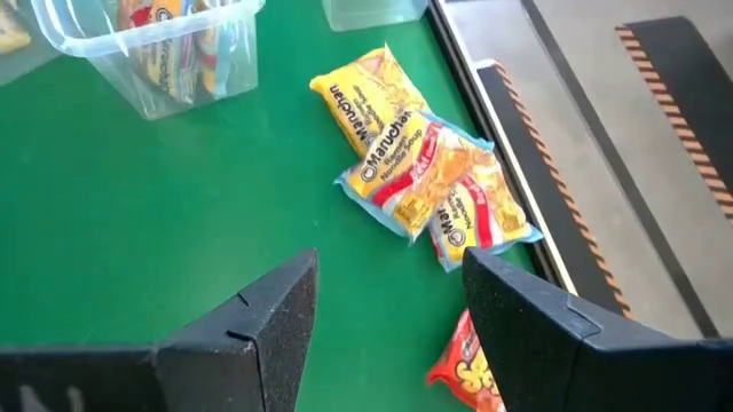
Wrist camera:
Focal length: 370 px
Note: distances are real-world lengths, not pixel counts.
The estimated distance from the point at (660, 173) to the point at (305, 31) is 1778 mm.
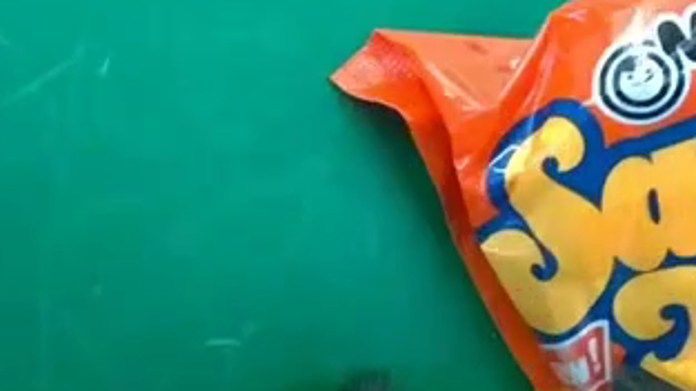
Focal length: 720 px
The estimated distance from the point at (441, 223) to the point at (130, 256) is 41 mm.
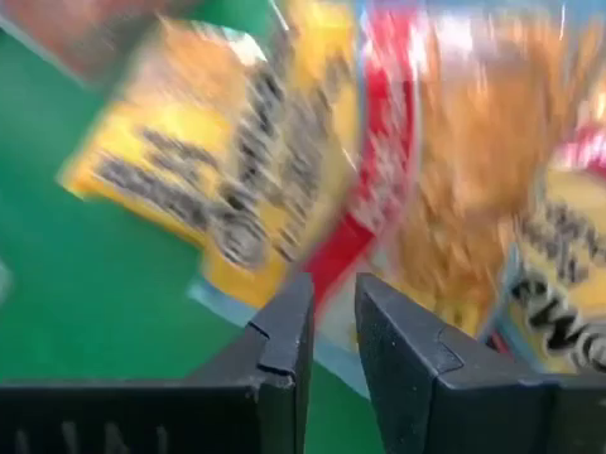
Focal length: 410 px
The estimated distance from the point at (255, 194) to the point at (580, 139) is 111 mm.
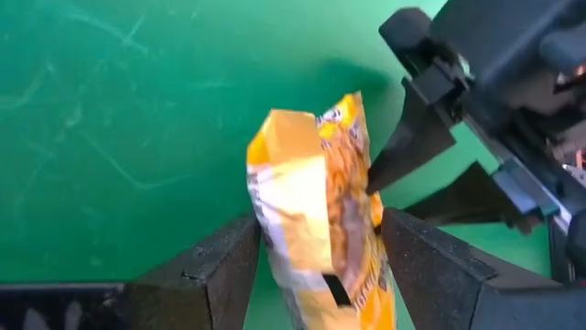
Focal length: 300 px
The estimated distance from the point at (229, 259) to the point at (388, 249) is 56 mm.
